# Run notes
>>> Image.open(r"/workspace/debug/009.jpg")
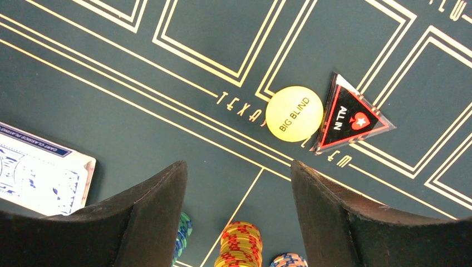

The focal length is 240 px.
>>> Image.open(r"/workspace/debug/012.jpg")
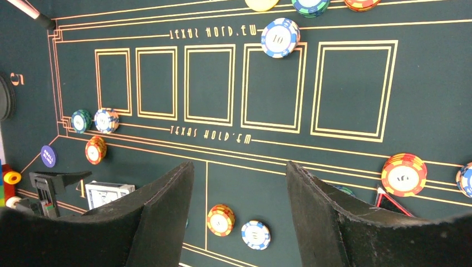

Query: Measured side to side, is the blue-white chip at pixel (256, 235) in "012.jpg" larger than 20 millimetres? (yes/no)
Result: Yes
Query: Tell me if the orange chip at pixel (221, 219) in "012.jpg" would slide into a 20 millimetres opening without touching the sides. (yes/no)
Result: No
